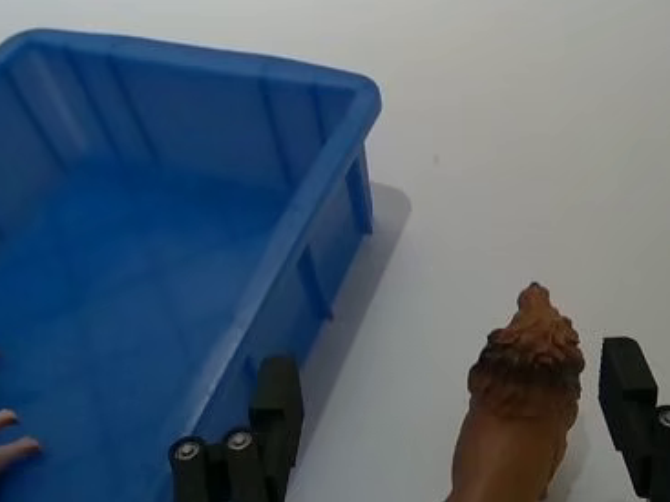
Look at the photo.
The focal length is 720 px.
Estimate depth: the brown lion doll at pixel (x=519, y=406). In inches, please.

8.1 inches

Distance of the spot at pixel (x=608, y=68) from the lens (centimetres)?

37.7 centimetres

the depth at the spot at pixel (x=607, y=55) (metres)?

0.384 metres

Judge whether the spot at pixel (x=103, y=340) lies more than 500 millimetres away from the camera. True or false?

False

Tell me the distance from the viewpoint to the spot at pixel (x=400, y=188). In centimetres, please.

34.0 centimetres

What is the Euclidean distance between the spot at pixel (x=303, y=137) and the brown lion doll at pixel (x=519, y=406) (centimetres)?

15.5 centimetres

